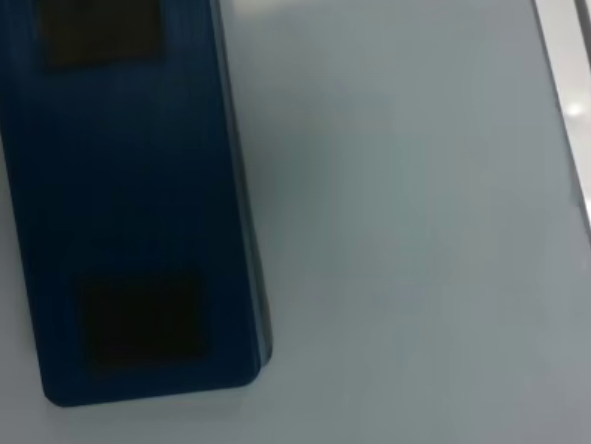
### Please estimate how far pixel x=329, y=236 lies from pixel x=274, y=352. Report lengths in inches. Digits only.
1.3

### What depth would a depth sensor at the camera report for pixel x=161, y=94 (inches)? Digits only.
8.5

### In the actual world, pixel x=161, y=94 is how far from pixel x=20, y=85 (inches)? Digits only.
1.3

### What distance separates pixel x=572, y=222 from pixel x=359, y=324 (inches)? Digits only.
2.4

